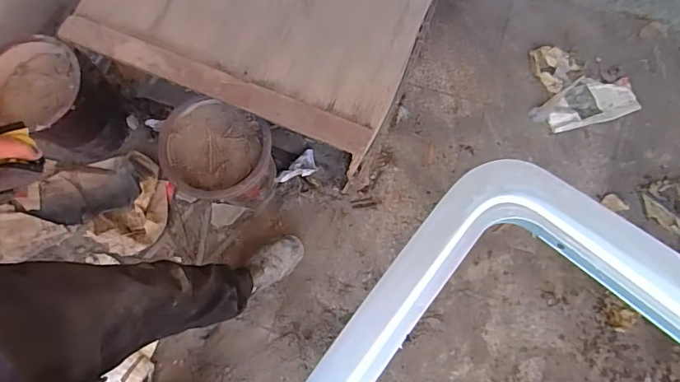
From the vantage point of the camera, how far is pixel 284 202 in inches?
52.45

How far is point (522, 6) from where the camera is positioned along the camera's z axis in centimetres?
147.2

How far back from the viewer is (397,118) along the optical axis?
1389mm

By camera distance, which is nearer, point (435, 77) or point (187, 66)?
point (187, 66)

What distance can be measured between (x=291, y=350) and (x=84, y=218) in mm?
693

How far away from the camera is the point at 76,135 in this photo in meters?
1.259

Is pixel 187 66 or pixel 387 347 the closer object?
pixel 387 347

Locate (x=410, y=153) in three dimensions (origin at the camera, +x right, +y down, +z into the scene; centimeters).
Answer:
(20.8, -11.0, 136.7)

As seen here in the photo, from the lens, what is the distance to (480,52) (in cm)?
144.9

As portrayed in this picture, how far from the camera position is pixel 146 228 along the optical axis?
1.304 m

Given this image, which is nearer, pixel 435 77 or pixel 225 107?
pixel 225 107

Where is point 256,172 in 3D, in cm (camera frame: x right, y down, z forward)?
(-18.5, -4.1, 102.6)

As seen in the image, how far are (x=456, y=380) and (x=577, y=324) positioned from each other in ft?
1.190

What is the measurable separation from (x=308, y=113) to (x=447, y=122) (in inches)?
23.80

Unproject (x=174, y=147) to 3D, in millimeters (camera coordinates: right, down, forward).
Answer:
(-383, -100, 1077)

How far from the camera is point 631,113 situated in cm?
138.1

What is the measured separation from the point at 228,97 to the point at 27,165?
0.431m

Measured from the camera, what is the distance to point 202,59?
3.198ft

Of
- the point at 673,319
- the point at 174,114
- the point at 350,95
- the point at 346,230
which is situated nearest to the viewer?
the point at 673,319

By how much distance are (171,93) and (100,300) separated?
0.898 meters

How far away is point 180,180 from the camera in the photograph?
105.7 cm

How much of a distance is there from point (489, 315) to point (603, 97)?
0.733m

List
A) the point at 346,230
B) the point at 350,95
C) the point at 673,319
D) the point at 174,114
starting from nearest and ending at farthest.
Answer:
the point at 673,319 → the point at 350,95 → the point at 174,114 → the point at 346,230
